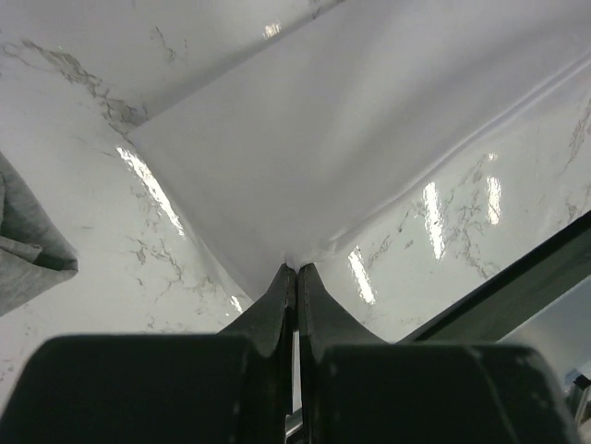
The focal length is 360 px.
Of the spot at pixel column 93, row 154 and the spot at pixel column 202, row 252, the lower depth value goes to the spot at pixel column 93, row 154.
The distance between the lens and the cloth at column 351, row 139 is 0.269 m.
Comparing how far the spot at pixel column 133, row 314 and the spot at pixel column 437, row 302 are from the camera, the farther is the spot at pixel column 437, row 302.
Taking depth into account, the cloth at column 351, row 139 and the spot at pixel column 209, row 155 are 0.105 m apart.
